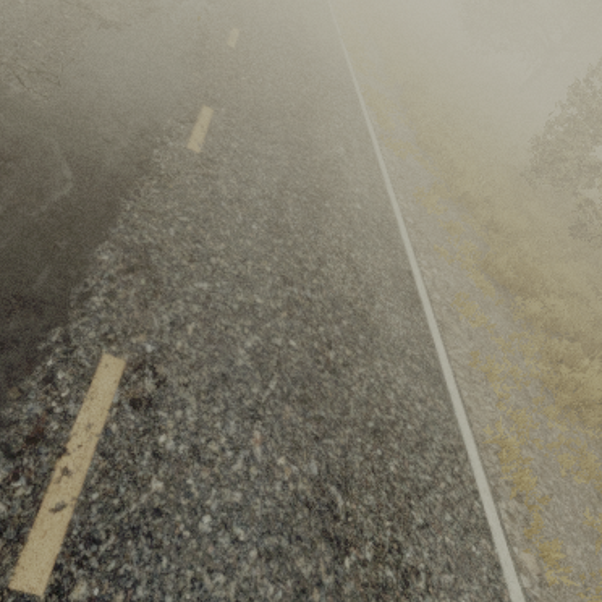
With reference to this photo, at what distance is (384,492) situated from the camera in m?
4.51

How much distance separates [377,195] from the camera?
29.1ft

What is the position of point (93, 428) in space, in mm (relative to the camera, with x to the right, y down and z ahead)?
(-1345, 789, 3474)

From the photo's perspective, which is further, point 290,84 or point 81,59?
point 290,84

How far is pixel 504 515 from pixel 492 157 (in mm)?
12639

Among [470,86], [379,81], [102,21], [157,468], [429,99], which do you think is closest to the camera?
[157,468]

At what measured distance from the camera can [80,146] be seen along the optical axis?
532 cm

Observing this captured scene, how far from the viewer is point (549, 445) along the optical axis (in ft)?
21.7

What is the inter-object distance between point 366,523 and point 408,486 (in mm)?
662

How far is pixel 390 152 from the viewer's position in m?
11.4

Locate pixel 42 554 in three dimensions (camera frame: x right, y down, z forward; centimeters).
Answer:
(-135, 129, 292)

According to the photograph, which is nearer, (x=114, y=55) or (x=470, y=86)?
(x=114, y=55)

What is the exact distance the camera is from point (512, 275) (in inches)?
363

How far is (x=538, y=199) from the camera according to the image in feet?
44.9

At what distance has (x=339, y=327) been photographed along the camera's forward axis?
5638 mm

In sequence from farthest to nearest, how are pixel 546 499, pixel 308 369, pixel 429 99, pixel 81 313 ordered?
pixel 429 99, pixel 546 499, pixel 308 369, pixel 81 313

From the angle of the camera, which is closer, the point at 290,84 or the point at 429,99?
the point at 290,84

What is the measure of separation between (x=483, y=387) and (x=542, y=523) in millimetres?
1713

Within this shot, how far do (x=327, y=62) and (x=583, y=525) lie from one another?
11897 mm

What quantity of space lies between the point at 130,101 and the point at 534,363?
22.5 feet

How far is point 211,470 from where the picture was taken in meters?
3.75

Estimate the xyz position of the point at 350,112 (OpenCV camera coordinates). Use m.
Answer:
(1.14, -4.36, 11.40)
